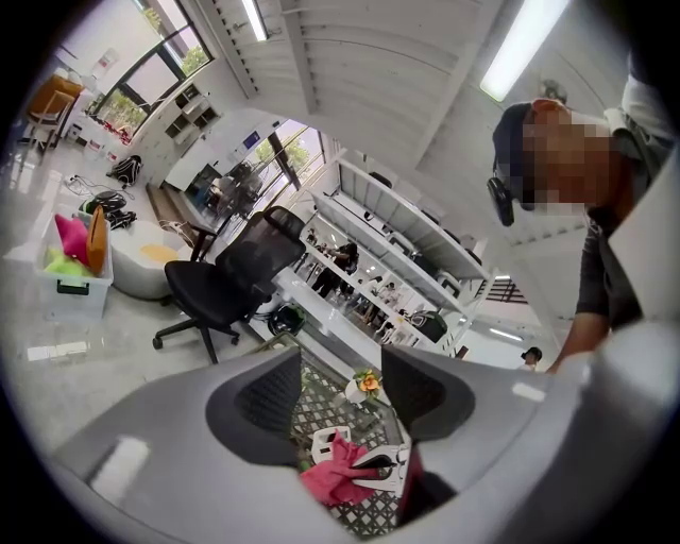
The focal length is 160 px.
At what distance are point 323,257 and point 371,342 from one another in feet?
3.661

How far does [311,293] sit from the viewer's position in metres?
1.719

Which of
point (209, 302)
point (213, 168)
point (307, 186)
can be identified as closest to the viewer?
point (209, 302)

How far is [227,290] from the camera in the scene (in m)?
0.904

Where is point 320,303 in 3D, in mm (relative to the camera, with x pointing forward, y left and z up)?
(1640, 238, -349)

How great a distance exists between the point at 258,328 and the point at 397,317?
1.210 metres

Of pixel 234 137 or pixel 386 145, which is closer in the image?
pixel 386 145

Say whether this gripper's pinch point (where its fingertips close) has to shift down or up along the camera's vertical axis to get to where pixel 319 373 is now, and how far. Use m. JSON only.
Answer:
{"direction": "down", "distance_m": 0.355}

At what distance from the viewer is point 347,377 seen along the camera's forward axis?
1546 millimetres

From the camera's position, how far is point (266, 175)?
4.682 m

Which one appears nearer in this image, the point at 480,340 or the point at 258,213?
the point at 258,213

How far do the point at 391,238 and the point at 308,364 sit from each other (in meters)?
1.310

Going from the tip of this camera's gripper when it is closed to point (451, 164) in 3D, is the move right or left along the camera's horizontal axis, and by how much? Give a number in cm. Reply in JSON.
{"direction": "right", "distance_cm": 134.6}

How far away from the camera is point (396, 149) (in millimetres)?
1853

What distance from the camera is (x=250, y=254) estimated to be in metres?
1.077

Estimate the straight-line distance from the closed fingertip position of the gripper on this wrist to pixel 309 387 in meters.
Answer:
0.498

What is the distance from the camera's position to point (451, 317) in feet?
5.021

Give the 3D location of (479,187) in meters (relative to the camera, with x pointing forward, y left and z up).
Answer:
(1.511, -1.725, 1.046)

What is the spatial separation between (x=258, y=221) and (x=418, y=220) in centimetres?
139.5

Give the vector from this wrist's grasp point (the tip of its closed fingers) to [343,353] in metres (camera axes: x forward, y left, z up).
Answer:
(1.703, 0.000, -0.962)

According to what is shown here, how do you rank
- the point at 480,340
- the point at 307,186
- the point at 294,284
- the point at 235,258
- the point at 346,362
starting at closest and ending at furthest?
the point at 235,258 → the point at 307,186 → the point at 294,284 → the point at 346,362 → the point at 480,340

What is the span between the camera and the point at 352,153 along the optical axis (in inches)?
218.53

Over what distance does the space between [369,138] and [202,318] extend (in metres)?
2.739

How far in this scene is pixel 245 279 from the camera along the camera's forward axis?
3.493ft

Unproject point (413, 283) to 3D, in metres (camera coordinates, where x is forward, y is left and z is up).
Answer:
(1.748, -0.816, -0.151)

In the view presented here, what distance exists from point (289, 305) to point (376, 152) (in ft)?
7.724

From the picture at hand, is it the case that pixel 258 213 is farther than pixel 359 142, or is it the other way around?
pixel 359 142
